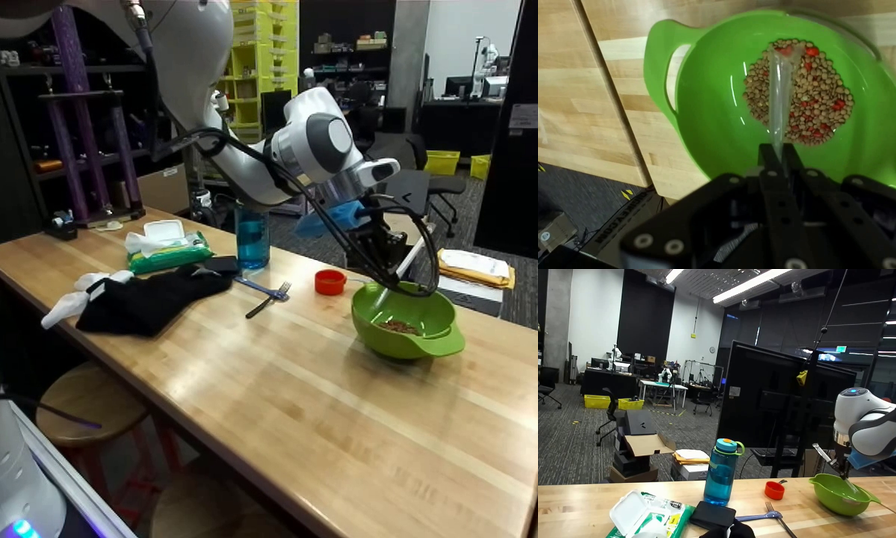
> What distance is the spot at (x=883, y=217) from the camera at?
around 0.109 metres
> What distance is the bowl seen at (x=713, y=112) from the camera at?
around 0.285 metres
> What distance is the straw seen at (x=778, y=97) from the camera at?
around 0.157 metres
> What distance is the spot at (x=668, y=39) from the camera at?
around 0.226 metres
